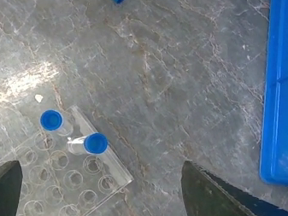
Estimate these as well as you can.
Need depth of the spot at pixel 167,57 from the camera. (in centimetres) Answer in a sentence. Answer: Along the camera's viewing axis, the spot at pixel 167,57 is 31.2 cm out.
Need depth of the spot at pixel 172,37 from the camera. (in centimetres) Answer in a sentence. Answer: Along the camera's viewing axis, the spot at pixel 172,37 is 31.6 cm out.
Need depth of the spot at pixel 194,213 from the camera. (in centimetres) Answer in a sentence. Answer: Along the camera's viewing axis, the spot at pixel 194,213 is 13.2 cm out.
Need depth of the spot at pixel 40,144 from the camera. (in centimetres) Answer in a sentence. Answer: Along the camera's viewing axis, the spot at pixel 40,144 is 28.1 cm out.
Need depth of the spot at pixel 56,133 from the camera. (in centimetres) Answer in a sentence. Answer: Along the camera's viewing axis, the spot at pixel 56,133 is 28.4 cm out.
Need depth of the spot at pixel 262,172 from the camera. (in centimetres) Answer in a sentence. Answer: Along the camera's viewing axis, the spot at pixel 262,172 is 29.8 cm out.
